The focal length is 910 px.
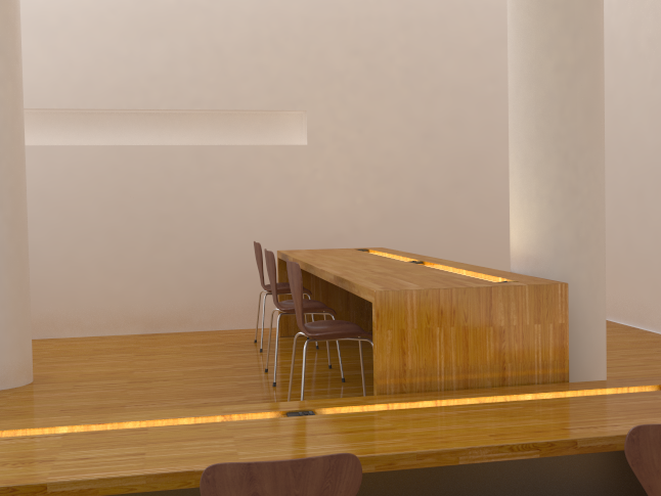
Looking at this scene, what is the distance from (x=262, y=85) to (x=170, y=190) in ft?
3.42

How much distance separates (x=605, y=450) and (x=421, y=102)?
15.5ft

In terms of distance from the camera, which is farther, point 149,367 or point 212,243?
point 212,243

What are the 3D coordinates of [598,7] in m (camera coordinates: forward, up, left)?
(3.88, 1.05, -1.17)

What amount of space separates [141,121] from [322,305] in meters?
2.66

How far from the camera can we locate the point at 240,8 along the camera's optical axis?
6.78m

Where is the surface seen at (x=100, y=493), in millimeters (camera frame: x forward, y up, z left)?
(2396, -636, 593)

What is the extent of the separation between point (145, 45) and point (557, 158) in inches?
150

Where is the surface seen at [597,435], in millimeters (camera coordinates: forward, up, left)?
(2641, -554, -787)

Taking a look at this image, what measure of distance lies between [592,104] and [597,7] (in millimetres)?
424

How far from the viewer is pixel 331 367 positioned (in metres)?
5.13

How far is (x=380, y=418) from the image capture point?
2934 mm

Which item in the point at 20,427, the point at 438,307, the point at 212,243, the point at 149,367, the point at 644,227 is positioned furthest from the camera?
the point at 212,243

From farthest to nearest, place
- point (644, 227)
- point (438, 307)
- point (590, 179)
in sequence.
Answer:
point (644, 227), point (590, 179), point (438, 307)

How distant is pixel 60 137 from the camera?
6.82m

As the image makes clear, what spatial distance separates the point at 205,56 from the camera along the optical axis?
675 centimetres

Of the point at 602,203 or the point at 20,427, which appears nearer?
the point at 20,427

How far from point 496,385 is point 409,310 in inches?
17.6

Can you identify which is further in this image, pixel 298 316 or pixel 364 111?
pixel 364 111

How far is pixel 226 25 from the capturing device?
677cm

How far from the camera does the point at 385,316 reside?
130 inches

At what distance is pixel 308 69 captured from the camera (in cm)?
688

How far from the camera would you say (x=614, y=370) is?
15.8 ft
